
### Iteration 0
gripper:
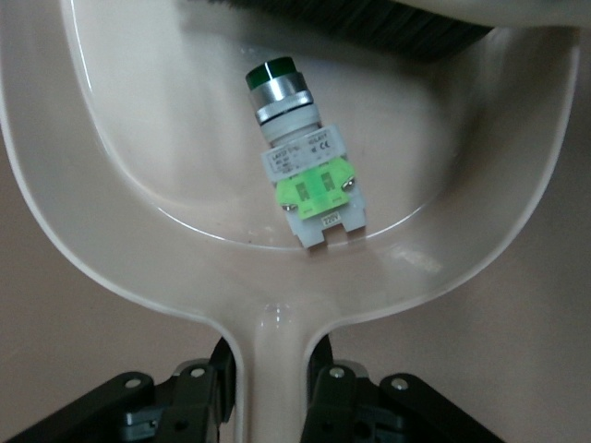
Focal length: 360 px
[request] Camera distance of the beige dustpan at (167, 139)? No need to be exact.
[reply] Close to 205 mm.
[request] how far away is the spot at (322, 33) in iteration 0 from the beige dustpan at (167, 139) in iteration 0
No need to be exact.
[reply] About 105 mm, straight-line.
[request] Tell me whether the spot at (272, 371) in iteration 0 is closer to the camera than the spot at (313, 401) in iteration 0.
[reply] no

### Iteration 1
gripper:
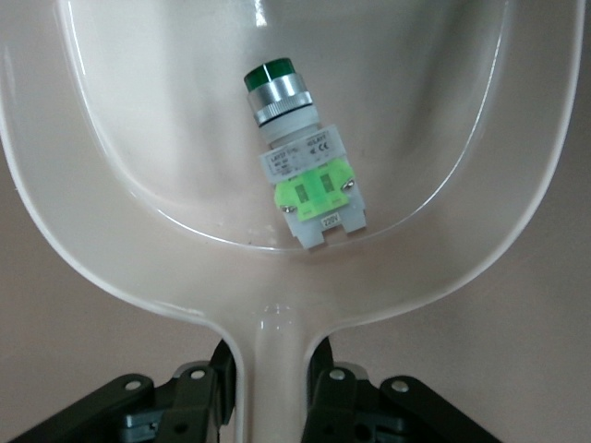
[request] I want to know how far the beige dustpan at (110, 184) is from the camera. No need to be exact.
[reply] Depth: 188 mm.
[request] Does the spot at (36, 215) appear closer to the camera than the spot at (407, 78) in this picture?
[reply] yes

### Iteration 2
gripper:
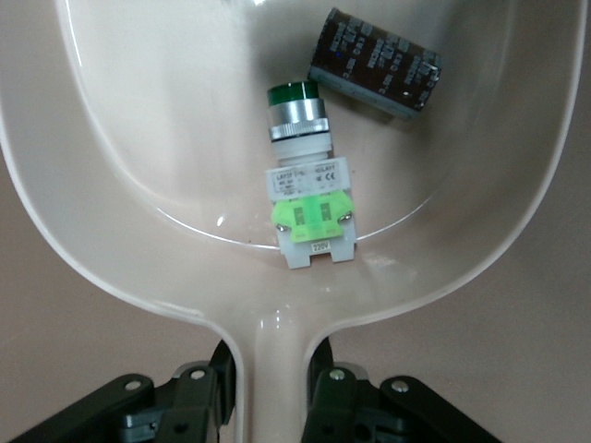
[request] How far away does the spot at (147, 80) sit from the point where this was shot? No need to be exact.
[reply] 193 mm, roughly.

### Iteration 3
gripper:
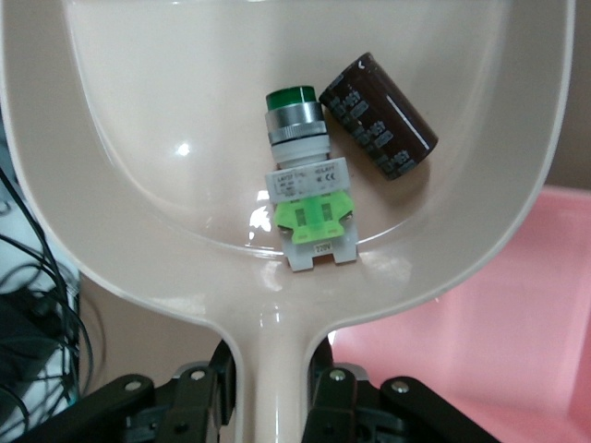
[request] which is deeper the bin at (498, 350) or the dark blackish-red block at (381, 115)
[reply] The bin is the more distant one.
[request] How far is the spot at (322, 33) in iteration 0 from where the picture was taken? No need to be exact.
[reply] About 194 mm from the camera.
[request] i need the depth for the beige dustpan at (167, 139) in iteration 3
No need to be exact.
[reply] 205 mm.

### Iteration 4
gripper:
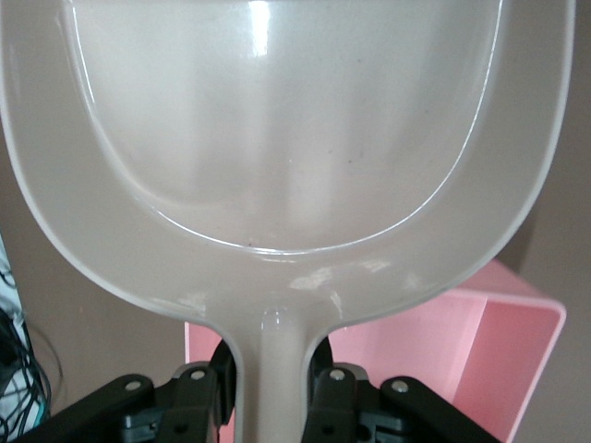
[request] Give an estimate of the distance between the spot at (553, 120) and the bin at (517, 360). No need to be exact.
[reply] Roughly 250 mm.
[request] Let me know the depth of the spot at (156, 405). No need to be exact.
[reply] I'd say 109 mm.
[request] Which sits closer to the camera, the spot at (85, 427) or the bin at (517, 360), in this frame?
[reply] Should be the spot at (85, 427).
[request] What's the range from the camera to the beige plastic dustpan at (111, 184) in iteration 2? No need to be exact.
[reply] It's roughly 189 mm from the lens.
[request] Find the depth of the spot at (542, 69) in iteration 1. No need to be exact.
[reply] About 161 mm from the camera.
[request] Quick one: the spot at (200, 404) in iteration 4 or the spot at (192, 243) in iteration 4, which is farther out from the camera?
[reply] The spot at (192, 243) in iteration 4 is more distant.
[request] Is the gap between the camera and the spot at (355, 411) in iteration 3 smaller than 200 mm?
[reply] yes
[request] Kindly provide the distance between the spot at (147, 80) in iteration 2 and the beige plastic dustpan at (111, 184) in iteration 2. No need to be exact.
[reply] About 60 mm.
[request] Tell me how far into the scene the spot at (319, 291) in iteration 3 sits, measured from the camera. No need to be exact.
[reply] 179 mm.
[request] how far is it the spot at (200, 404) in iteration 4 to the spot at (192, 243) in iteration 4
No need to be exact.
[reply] Somewhere around 117 mm.
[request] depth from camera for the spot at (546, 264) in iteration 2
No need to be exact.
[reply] Approximately 189 mm.
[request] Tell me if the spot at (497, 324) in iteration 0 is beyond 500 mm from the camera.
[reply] no
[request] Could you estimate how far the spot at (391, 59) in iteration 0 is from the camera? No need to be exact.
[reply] Depth: 196 mm.
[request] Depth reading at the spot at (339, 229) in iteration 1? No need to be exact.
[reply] Close to 201 mm.
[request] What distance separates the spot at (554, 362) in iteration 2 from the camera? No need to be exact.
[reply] 200 mm or so.
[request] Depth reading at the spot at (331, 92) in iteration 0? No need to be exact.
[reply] I'd say 199 mm.
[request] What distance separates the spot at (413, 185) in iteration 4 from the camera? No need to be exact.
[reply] Roughly 203 mm.
